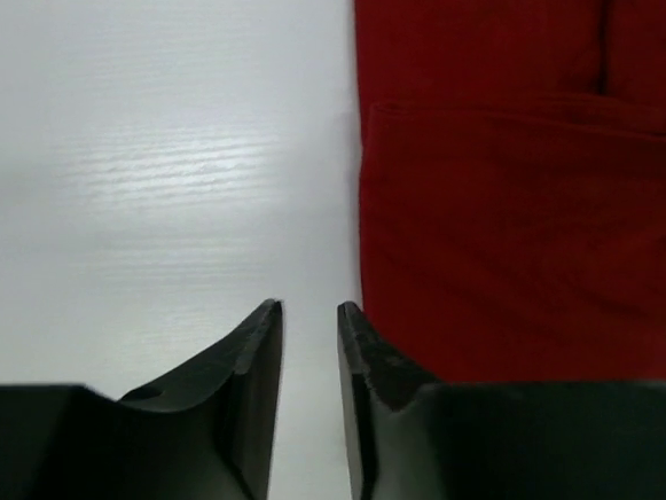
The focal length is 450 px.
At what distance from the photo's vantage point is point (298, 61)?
0.763 feet

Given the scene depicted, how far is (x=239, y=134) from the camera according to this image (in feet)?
0.78

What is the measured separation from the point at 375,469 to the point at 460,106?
21.0 centimetres

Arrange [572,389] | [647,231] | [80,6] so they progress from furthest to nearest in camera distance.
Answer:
[647,231] > [80,6] > [572,389]

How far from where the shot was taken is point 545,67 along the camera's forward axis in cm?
23.2

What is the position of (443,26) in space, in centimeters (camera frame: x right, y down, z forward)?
(5.5, -11.2, 22.7)

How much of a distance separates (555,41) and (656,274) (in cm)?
14.3

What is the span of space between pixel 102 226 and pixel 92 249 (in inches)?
0.56

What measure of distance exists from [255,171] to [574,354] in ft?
0.70

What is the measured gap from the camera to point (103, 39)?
0.22 metres

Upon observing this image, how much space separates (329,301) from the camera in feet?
0.84

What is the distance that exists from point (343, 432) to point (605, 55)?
0.842 ft

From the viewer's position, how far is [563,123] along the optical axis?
0.23 metres

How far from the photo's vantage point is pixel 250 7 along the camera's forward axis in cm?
22.6

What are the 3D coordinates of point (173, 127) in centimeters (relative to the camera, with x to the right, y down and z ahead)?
(-8.3, -6.4, 23.4)

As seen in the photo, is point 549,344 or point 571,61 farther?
point 549,344

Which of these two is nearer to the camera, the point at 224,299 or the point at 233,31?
the point at 233,31

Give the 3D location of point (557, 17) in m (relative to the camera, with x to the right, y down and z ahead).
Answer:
(0.114, -0.118, 0.230)

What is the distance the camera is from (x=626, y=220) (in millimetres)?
246

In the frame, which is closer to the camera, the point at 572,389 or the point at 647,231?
the point at 572,389

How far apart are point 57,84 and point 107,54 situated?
2.9cm

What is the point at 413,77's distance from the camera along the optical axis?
9.06 inches

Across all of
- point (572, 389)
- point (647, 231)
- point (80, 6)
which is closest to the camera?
point (572, 389)
